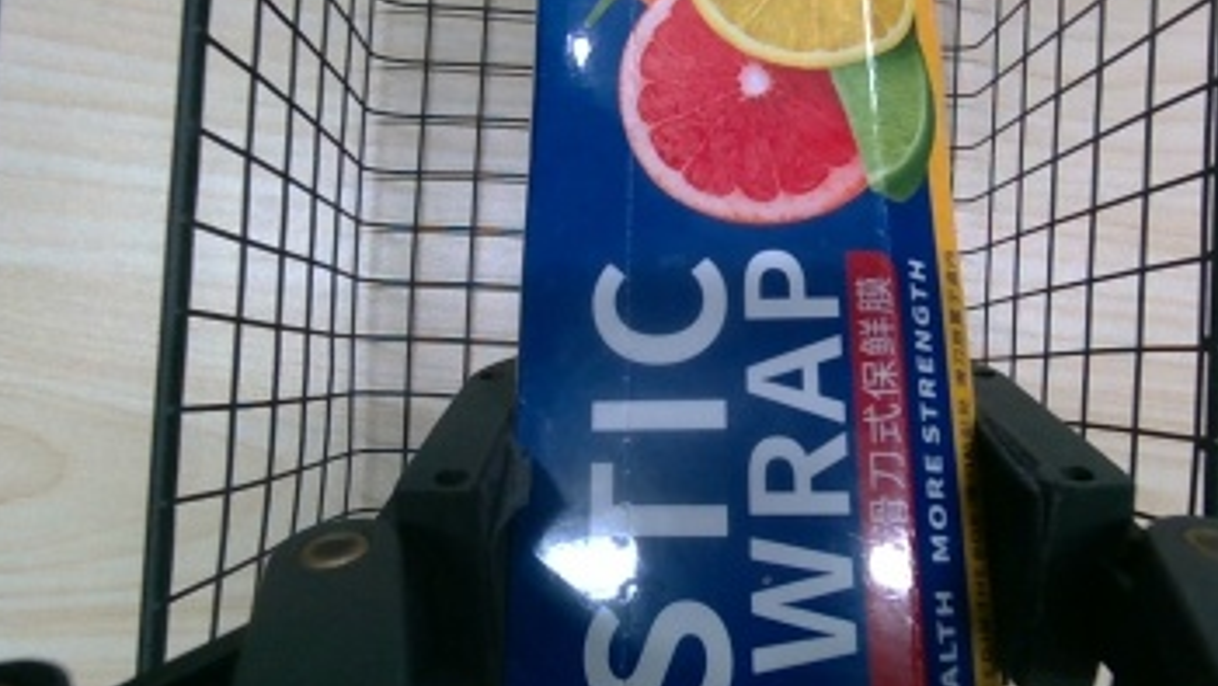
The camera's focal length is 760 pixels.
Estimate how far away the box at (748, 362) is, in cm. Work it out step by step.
Real span ≈ 4.2 cm
Edge pixels: (520, 362), (969, 362)
Span in pixels = 969 − 520 = 449 px
Depth = focal length × real span / span in pixels = 760 × 4.2 / 449 = 7.1 cm
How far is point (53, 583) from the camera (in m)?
0.165
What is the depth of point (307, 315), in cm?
14.2
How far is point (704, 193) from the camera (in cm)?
7.2
